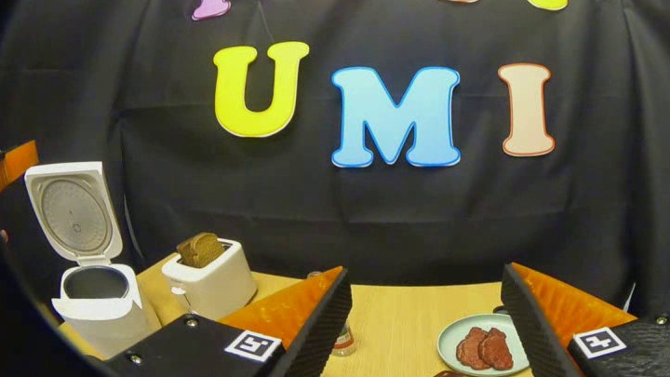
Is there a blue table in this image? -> no
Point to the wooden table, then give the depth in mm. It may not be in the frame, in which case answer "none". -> x=405, y=311, 626 mm
